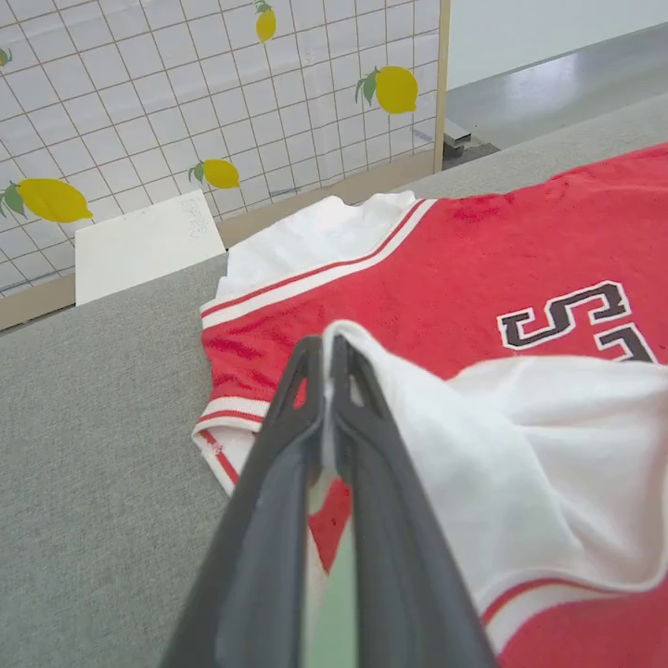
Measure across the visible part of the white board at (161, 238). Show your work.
True span: about 22.4 cm
Endpoints: (76, 268), (213, 220)
Apparent span = sqrt((213 - 76)^2 + (268 - 220)^2) = 145 px
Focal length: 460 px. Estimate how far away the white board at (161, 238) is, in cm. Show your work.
Distance = focal length * true span / apparent span = 460 * 22.4 / 145 = 71.1 cm
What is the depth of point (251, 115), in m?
0.73
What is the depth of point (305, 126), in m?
0.78
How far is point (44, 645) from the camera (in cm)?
16.8
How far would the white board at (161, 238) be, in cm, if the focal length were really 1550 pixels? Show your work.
Distance = focal length * true span / apparent span = 1550 * 22.4 / 145 = 239.4 cm
